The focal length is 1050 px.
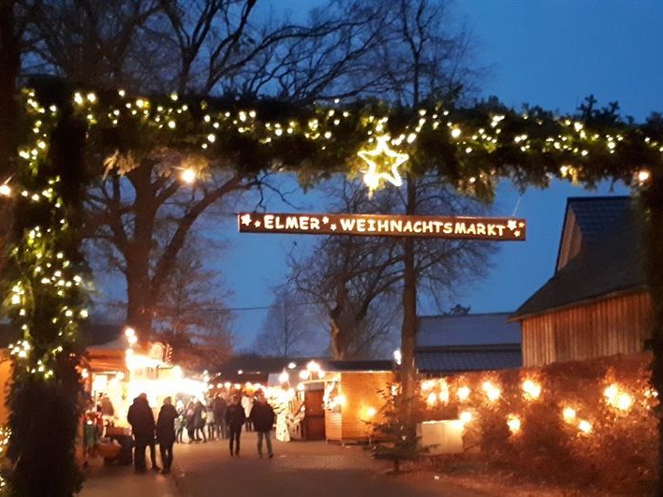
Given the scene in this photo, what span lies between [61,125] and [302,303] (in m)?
37.2

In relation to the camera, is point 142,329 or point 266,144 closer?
point 266,144

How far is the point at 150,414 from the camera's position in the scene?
21.8 m

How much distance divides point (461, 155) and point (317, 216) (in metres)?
1.81

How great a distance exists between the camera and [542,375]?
1916cm

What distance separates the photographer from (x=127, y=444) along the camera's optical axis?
80.3ft

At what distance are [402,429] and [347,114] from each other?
1096 cm

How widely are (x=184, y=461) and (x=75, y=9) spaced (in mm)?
11256

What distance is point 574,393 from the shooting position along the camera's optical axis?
17.8 m

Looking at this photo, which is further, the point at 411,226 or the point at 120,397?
the point at 120,397

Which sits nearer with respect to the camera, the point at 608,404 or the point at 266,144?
the point at 266,144

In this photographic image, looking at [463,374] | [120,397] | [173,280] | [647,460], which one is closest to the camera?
[647,460]

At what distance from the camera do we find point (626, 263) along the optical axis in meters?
22.9

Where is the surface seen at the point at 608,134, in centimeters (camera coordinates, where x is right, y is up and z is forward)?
(328, 135, 1248)

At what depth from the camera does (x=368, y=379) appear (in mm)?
32763

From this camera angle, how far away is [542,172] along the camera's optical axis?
12.6m

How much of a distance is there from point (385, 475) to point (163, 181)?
1372 cm

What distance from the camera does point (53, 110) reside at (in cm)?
1067

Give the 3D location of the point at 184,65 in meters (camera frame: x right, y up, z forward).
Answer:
(-3.99, 4.97, 28.54)

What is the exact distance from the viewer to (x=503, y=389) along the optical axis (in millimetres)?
21285

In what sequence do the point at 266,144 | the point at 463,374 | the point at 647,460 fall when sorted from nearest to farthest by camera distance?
the point at 266,144 → the point at 647,460 → the point at 463,374

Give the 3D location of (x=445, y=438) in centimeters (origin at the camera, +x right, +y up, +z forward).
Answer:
(247, -413, 2282)

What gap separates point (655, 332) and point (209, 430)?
98.9ft
